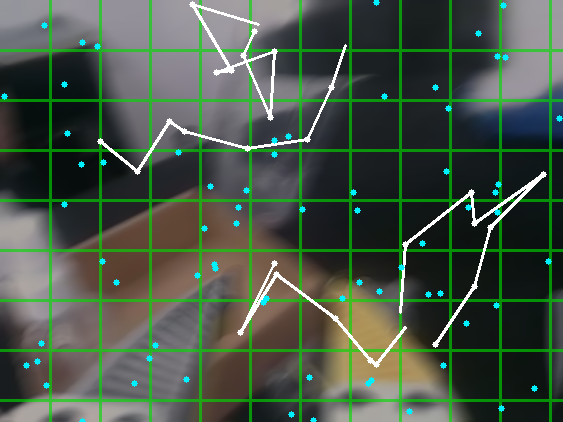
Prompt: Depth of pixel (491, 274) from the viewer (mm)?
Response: 303mm

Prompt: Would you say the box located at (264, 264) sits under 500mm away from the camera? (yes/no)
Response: yes

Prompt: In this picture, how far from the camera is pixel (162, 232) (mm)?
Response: 321mm

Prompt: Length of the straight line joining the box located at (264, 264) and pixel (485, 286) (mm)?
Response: 163mm

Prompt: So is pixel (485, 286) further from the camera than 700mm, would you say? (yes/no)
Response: no

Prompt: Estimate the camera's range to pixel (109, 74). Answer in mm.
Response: 1516mm

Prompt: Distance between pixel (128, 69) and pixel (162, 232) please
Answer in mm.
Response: 1356mm

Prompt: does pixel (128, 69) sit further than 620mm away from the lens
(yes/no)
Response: yes

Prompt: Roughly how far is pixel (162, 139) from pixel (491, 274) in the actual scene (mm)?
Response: 1529mm

